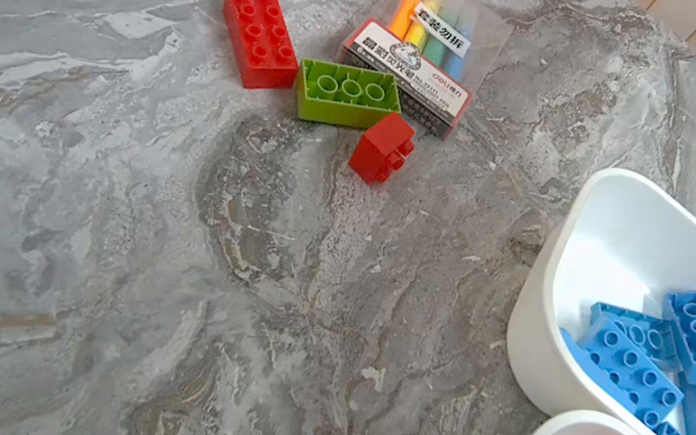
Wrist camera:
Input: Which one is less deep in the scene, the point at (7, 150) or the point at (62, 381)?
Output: the point at (62, 381)
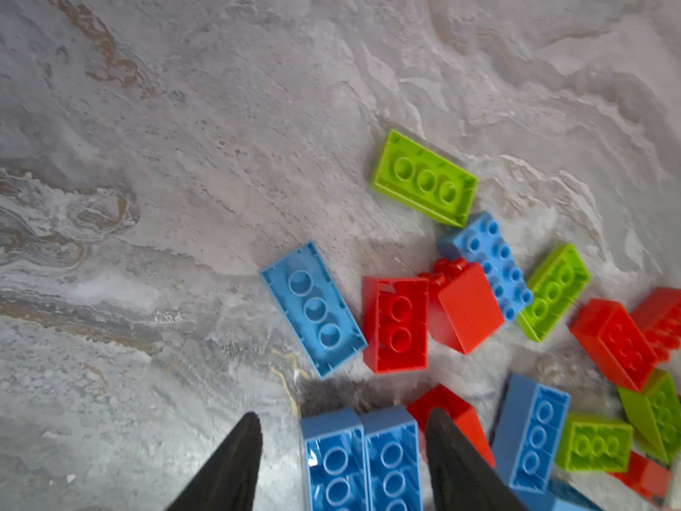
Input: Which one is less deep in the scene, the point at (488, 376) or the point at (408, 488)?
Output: the point at (408, 488)
